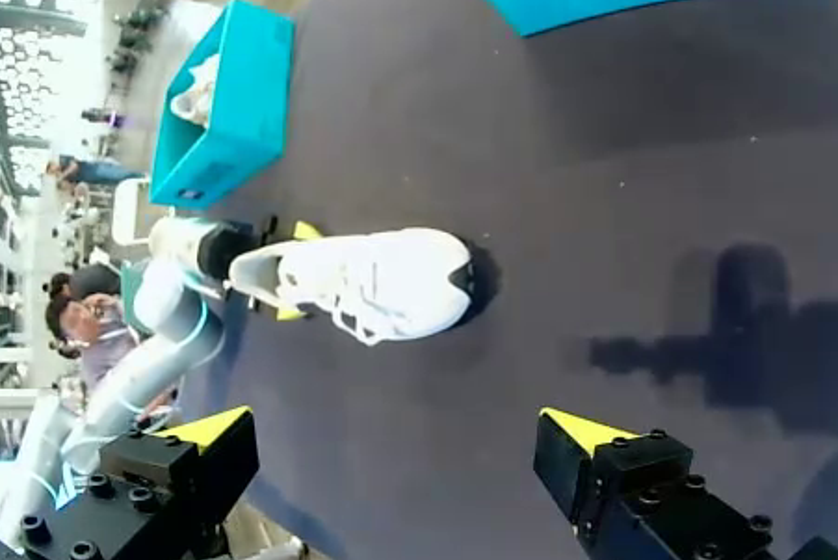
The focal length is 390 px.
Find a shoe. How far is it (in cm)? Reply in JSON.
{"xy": [391, 285], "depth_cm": 34.1}
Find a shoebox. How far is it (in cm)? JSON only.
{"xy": [199, 160], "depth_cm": 57.2}
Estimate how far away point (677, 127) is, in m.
0.238
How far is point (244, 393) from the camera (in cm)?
65.8
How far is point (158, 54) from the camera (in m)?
4.679
